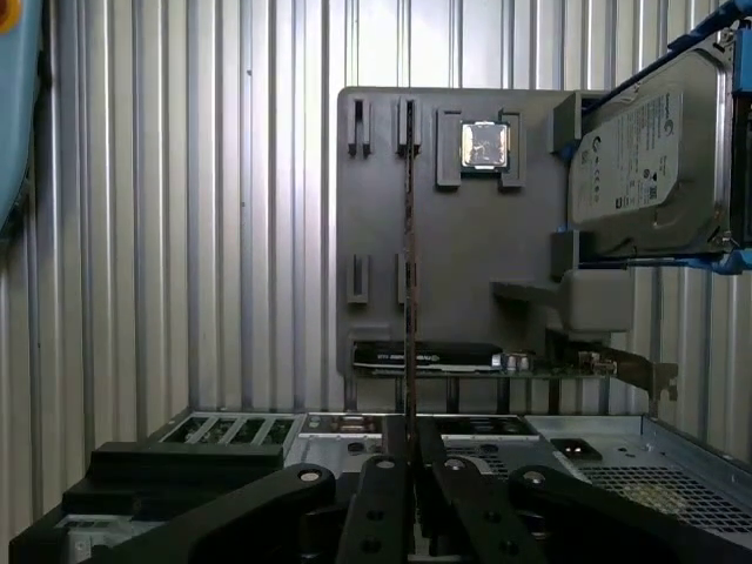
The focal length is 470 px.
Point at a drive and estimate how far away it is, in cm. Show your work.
Pixel: (639, 153)
Opposite edges: (648, 256), (652, 72)
Size in the image = √((652 − 648)² + (256 − 72)²) = 184 px
Actual size ≈ 9.7 cm
Distance = focal length × actual size ÷ size in the image = 470 × 9.7 ÷ 184 = 24.8 cm
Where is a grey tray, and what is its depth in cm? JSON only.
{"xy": [388, 212], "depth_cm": 34.1}
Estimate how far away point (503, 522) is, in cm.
8.5
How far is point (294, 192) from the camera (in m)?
0.34
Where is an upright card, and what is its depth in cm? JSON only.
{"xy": [470, 358], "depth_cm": 27.5}
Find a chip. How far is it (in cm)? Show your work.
Pixel: (484, 143)
Opposite edges: (485, 121), (485, 169)
Size in the image = 169 − 121 = 48 px
Actual size ≈ 3.4 cm
Distance = focal length × actual size ÷ size in the image = 470 × 3.4 ÷ 48 = 33.3 cm
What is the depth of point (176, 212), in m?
0.34
